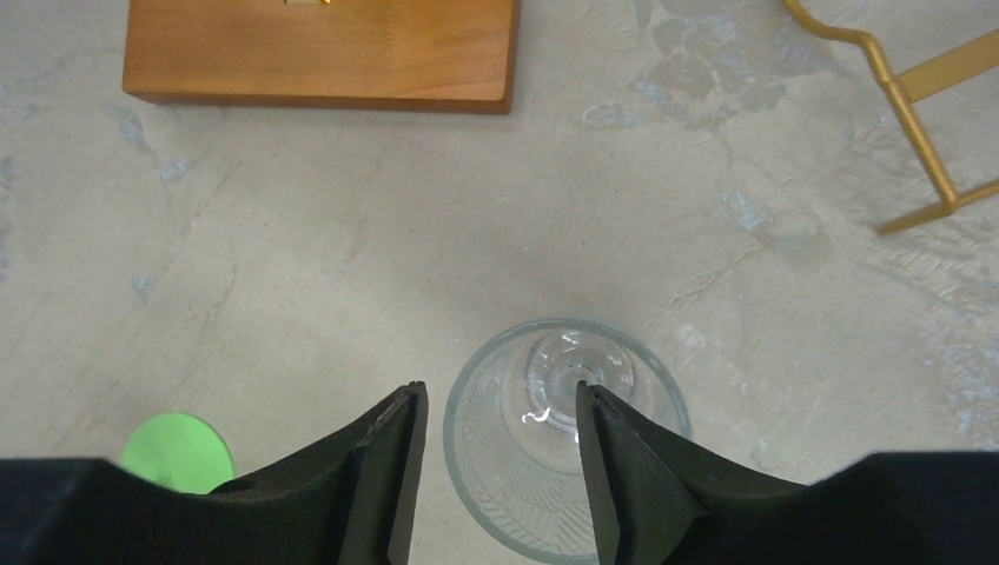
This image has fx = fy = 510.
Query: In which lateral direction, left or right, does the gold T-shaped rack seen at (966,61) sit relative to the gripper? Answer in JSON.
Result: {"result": "right"}
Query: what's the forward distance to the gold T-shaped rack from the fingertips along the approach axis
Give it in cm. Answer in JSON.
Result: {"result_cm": 10.2}
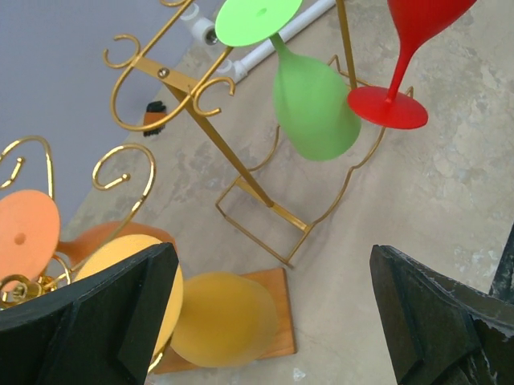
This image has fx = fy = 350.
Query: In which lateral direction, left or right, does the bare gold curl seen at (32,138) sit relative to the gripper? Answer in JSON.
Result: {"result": "left"}
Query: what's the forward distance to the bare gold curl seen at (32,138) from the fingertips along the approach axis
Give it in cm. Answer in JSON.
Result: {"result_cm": 13.8}
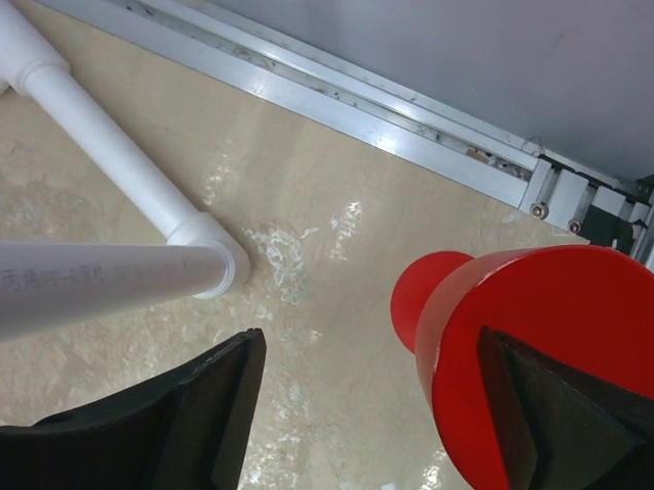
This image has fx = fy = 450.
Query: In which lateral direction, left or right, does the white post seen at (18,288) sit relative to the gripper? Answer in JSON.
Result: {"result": "left"}
